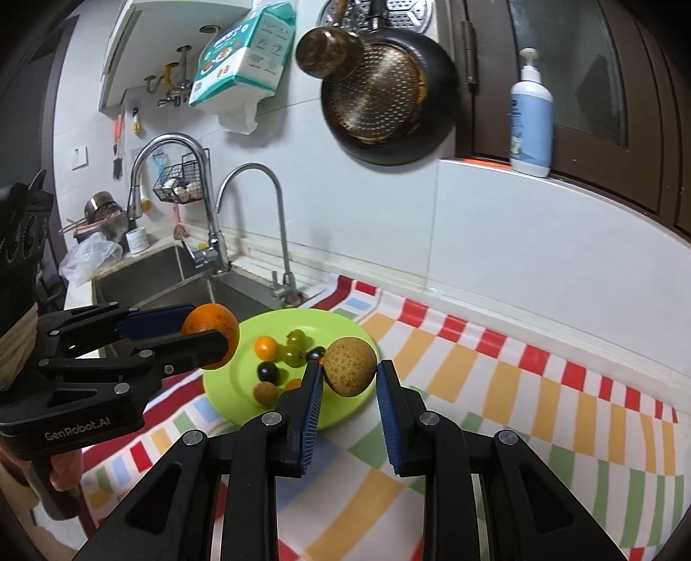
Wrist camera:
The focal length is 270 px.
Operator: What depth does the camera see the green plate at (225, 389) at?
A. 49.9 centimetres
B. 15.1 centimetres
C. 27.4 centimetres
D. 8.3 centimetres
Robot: C.
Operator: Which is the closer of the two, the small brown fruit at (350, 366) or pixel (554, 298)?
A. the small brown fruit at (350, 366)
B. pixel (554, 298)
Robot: A.
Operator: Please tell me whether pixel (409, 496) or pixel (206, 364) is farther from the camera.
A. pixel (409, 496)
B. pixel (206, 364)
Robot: A.
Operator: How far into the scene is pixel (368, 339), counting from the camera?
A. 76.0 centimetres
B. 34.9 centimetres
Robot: B.
